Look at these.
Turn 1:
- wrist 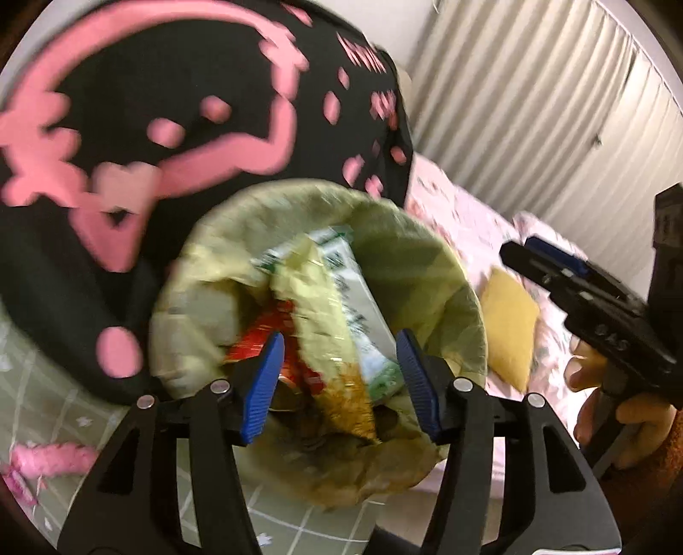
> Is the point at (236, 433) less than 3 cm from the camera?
no
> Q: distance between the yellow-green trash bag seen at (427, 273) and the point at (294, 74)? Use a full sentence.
The estimated distance from the point at (294, 74) to the yellow-green trash bag seen at (427, 273) is 22.9 cm.
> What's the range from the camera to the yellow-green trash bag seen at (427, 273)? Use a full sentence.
The distance from the camera to the yellow-green trash bag seen at (427, 273) is 20.0 cm.
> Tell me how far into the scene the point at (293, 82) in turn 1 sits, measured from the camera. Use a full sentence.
The distance between the lens and the point at (293, 82) in turn 1 is 20.3 cm.
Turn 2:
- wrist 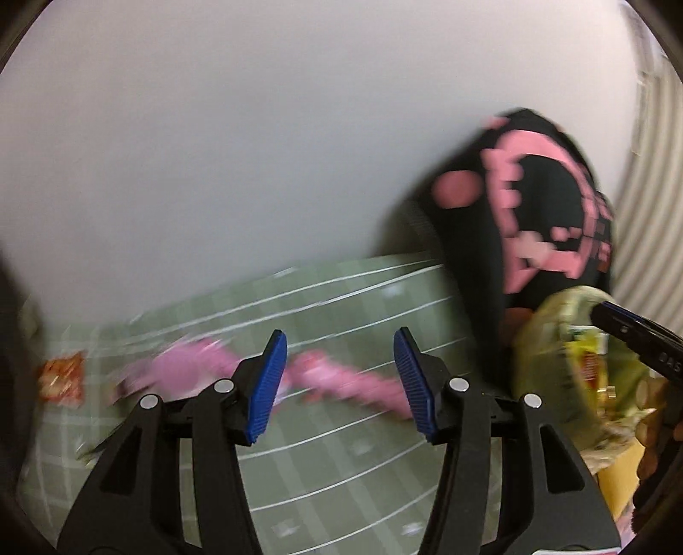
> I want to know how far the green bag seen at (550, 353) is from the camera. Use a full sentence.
Measured from the camera, the green bag seen at (550, 353) is 18.4 cm away.
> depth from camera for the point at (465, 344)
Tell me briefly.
The depth of the point at (465, 344) is 23.9 cm.
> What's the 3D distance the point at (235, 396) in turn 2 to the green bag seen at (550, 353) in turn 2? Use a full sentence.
The direct distance between the point at (235, 396) in turn 2 and the green bag seen at (550, 353) in turn 2 works out to 26.4 cm.
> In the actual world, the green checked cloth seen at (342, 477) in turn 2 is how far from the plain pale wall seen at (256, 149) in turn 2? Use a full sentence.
Between the green checked cloth seen at (342, 477) in turn 2 and the plain pale wall seen at (256, 149) in turn 2, the distance is 26.5 cm.
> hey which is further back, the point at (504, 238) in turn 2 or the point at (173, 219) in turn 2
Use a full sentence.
Depth comparison of the point at (504, 238) in turn 2 and the point at (173, 219) in turn 2: the farther is the point at (504, 238) in turn 2.
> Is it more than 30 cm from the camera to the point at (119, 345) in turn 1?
no
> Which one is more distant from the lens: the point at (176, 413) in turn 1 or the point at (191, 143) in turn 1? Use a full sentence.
From the camera's viewpoint, the farther of the point at (176, 413) in turn 1 and the point at (191, 143) in turn 1 is the point at (191, 143) in turn 1.
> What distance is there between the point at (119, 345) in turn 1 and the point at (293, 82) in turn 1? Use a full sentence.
The distance of the point at (119, 345) in turn 1 from the point at (293, 82) in turn 1 is about 26.9 cm.
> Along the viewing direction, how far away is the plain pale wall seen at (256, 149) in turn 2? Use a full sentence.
Judging by eye, the plain pale wall seen at (256, 149) in turn 2 is 17.8 cm from the camera.
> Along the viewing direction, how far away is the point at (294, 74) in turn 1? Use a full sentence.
The camera sees the point at (294, 74) in turn 1 at a depth of 20.1 cm.
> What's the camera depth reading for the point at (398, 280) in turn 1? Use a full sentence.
Measured from the camera, the point at (398, 280) in turn 1 is 21.7 cm away.
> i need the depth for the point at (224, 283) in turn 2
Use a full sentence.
The camera sees the point at (224, 283) in turn 2 at a depth of 24.5 cm.
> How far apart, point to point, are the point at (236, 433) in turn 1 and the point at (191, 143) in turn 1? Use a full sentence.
A string stretched from the point at (236, 433) in turn 1 to the point at (191, 143) in turn 1 would measure 17.7 cm.
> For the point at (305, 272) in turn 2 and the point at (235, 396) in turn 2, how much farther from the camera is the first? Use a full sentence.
Along the optical axis, the point at (305, 272) in turn 2 is offset behind the point at (235, 396) in turn 2 by 18.1 cm.
